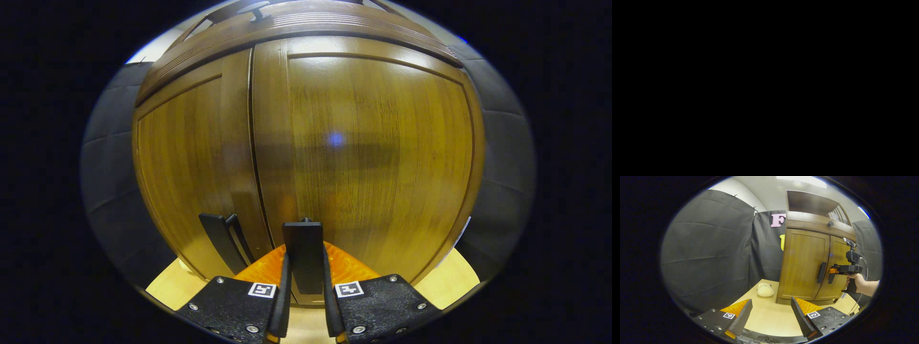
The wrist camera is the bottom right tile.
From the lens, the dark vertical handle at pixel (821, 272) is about 15.4 inches away.
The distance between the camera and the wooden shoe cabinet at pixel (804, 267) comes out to 17.8 inches.
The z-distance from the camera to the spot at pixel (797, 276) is 18.7 inches.
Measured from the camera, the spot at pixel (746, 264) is 52.5 inches away.
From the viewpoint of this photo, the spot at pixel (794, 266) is 18.5 inches away.
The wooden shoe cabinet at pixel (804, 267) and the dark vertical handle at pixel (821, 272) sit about 5.1 inches from each other.
